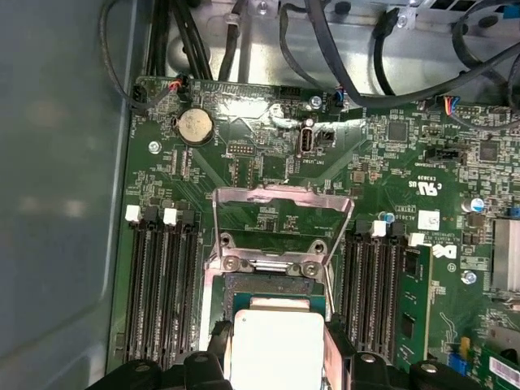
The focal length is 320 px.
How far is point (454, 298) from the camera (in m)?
0.193
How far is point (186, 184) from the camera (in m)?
0.193
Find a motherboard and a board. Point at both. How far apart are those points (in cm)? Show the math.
Motherboard: pixel (369, 214), depth ≈ 19.5 cm
Board: pixel (407, 162), depth ≈ 19.7 cm
Offset in the image plane ≈ 4.0 cm
Depth offset = 19.7 - 19.5 = 0.2 cm
Total distance = sqrt(offset in the image plane^2 + depth offset^2) = sqrt(4.0^2 + 0.2^2) = 4.0 cm
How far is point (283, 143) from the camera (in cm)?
19.5
